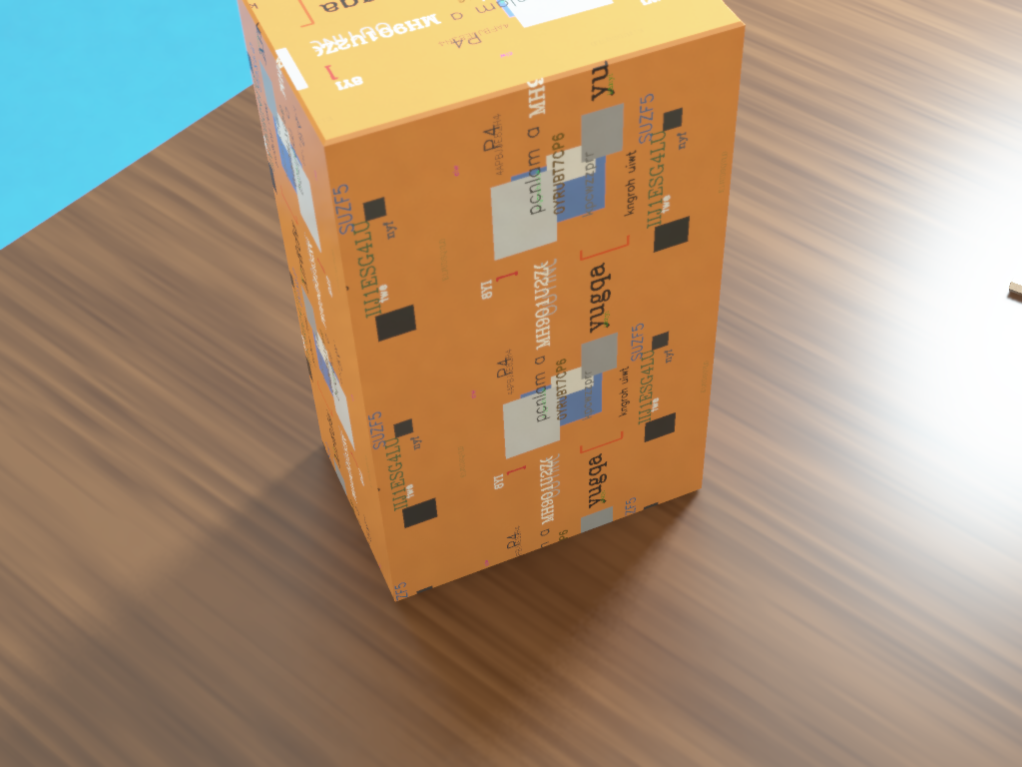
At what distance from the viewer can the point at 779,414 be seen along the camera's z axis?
45.3cm

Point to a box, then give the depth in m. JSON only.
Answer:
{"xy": [501, 257], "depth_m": 0.337}

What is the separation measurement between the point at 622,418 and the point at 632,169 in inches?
3.30

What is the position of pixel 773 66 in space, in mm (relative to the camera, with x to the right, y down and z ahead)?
(100, -120, 572)

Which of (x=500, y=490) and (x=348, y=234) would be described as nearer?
(x=348, y=234)

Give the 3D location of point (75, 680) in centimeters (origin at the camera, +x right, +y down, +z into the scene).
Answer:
(-11.5, 7.9, 39.8)

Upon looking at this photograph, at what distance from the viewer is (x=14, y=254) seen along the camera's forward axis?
0.514 meters

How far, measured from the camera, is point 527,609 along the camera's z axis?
1.341 ft

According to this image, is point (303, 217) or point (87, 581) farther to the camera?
point (87, 581)

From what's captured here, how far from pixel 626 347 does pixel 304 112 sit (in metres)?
0.111

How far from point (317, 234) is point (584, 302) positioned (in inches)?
2.60

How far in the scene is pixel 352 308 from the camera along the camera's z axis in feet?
1.080

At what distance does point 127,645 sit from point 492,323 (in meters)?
0.141

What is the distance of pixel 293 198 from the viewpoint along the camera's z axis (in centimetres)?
35.2

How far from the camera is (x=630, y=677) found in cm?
39.3

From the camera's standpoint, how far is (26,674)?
0.400m

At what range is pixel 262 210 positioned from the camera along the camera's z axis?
1.724 ft

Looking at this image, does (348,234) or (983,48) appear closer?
(348,234)
